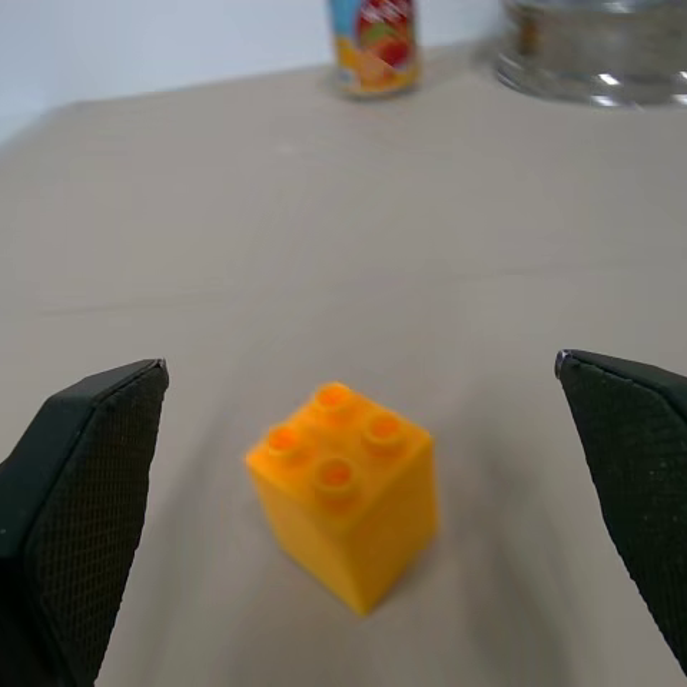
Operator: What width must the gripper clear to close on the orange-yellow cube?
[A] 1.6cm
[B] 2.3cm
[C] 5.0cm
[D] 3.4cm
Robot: [C] 5.0cm
